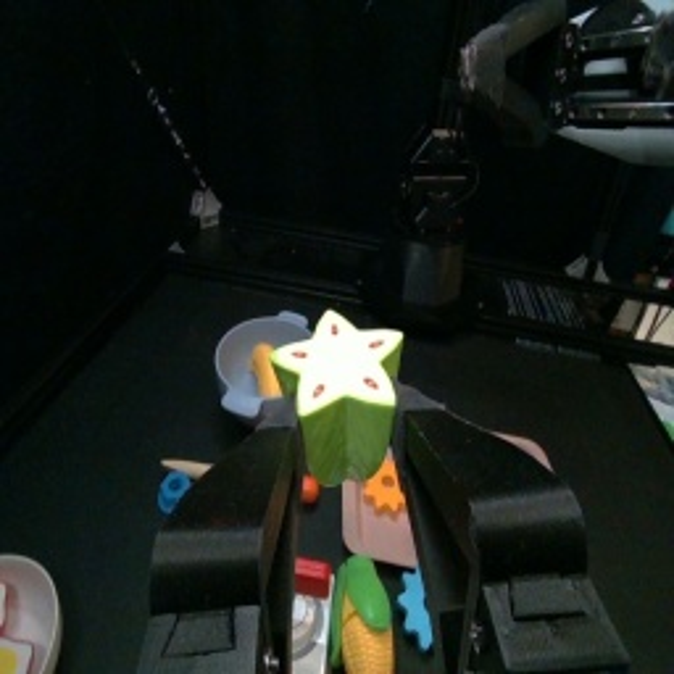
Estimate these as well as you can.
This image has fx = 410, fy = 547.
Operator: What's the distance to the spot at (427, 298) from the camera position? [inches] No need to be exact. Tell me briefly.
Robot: Somewhere near 28 inches.
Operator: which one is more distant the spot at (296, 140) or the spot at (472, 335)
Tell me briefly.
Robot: It would be the spot at (296, 140).
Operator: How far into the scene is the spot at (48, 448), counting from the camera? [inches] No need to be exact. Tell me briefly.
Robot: About 19 inches from the camera.
